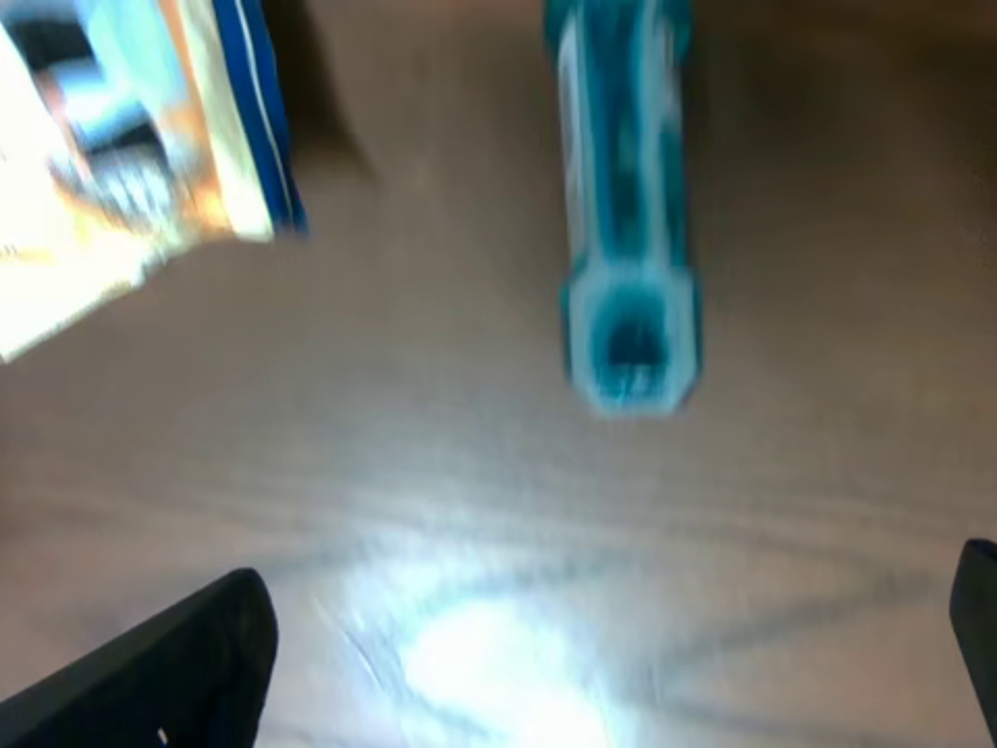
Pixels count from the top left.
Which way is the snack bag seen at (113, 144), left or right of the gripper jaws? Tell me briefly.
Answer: Left, I think.
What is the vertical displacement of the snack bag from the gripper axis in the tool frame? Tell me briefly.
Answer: Around 5.3 cm up, I think.
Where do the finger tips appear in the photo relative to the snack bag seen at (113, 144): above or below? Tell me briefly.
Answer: The finger tips appear below the snack bag seen at (113, 144) in the photo.
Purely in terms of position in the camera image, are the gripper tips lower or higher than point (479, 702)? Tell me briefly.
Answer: The gripper tips are higher in the camera image.
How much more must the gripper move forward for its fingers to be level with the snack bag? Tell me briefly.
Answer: Roughly 11.0 cm.
